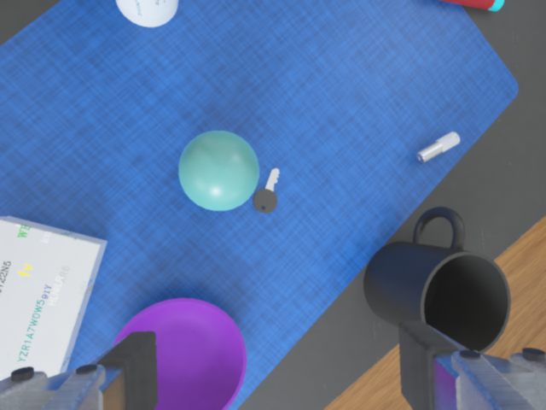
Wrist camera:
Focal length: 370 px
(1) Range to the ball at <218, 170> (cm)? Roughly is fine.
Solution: Roughly 28 cm from the viewpoint.
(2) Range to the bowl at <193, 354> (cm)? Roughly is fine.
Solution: Roughly 33 cm from the viewpoint.
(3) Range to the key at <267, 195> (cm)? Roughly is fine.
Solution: Roughly 35 cm from the viewpoint.
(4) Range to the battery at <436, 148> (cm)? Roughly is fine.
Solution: Roughly 38 cm from the viewpoint.
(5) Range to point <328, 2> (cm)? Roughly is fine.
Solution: Roughly 37 cm from the viewpoint.
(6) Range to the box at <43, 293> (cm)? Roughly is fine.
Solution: Roughly 28 cm from the viewpoint.
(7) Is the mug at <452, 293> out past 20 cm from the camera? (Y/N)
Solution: Y.
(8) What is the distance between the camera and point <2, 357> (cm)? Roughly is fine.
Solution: Roughly 27 cm from the viewpoint.
